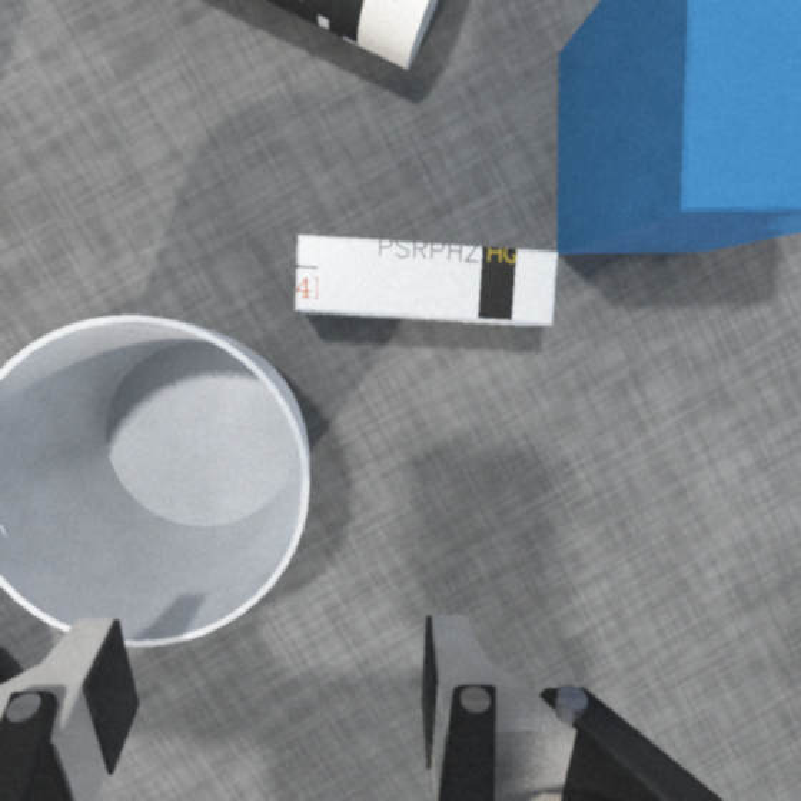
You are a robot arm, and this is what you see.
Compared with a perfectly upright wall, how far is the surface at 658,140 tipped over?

0 degrees

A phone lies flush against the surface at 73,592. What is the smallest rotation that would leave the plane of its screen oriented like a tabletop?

87 degrees

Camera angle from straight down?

9 degrees

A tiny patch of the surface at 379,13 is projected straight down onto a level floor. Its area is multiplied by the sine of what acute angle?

32 degrees

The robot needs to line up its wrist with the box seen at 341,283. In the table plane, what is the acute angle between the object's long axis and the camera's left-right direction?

3 degrees

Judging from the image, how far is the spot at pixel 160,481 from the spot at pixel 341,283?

0.09 meters

